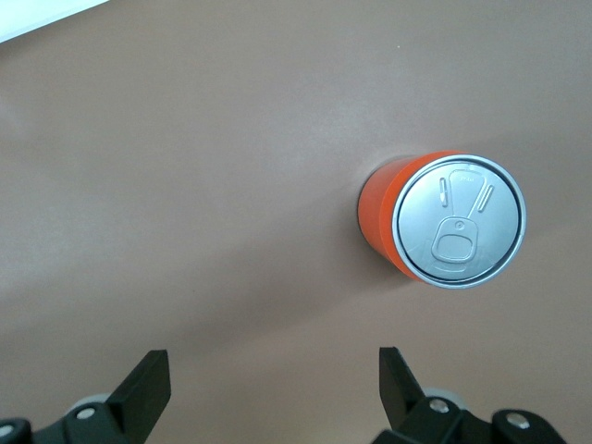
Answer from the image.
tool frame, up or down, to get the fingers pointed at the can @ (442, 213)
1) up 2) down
1) up

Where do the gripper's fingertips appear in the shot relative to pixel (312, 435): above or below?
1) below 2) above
2) above

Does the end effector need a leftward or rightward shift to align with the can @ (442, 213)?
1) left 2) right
2) right

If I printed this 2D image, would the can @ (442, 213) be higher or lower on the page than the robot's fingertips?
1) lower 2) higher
2) higher

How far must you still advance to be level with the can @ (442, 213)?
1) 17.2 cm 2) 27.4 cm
2) 27.4 cm

